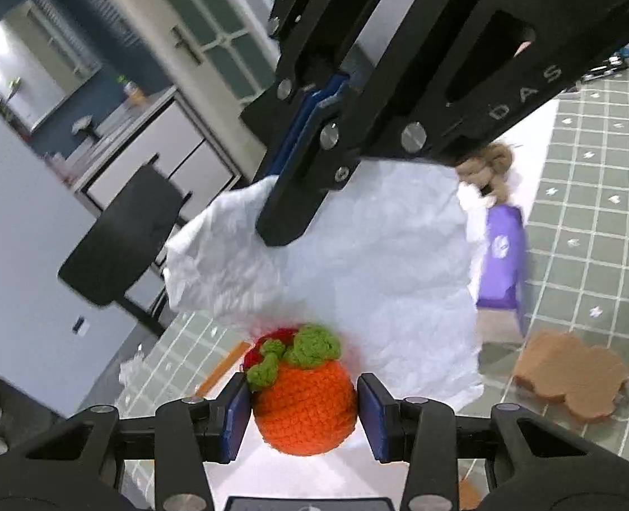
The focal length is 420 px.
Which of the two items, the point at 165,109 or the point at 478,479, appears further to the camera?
the point at 165,109

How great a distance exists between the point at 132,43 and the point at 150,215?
4.296 feet

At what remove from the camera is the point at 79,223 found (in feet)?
5.446

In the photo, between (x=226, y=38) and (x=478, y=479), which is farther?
(x=226, y=38)

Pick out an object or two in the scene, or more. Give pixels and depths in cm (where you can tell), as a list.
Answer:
- green checked table [610,224]: 40.9 cm
- purple-and-white doll [498,224]: 40.2 cm
- cloth [363,280]
- orange crocheted fruit [304,403]: 12.6 cm

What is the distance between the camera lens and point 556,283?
0.404 m

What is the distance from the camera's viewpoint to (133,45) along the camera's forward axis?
1.764m

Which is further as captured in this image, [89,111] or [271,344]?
[89,111]

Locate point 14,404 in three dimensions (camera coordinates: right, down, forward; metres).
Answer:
(-2.069, 0.988, 2.211)

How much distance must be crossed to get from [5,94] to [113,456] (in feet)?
7.800

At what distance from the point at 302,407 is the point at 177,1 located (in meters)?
1.943

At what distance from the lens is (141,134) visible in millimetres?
1856

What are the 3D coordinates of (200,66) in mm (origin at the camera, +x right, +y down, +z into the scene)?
(-548, -930, 1852)

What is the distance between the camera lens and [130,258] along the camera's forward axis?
969 mm

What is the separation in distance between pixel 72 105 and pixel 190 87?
2.328ft

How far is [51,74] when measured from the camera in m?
1.798

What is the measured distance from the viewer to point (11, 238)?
143.4 centimetres

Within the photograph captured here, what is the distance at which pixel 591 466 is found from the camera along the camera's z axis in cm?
5.9
